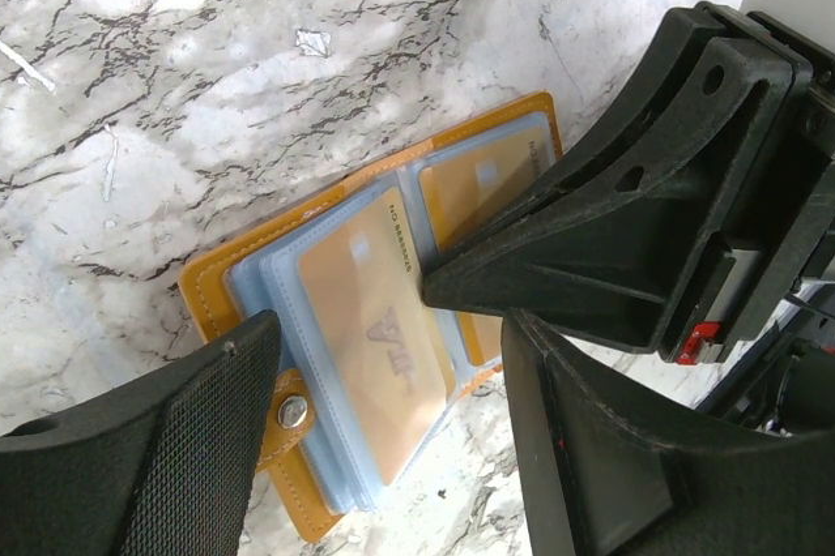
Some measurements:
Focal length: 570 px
**Question:** Need the left-right offset of the small snap stud at <293, 413> wrt the fingertips. No need to be exact.
**Answer:** The side offset from the fingertips to the small snap stud at <293, 413> works out to 3 cm left.

**Question:** I'd like the distance from the camera to the small snap stud at <293, 413>. No need to be exact.
**Answer:** The small snap stud at <293, 413> appears at a camera distance of 16 cm.

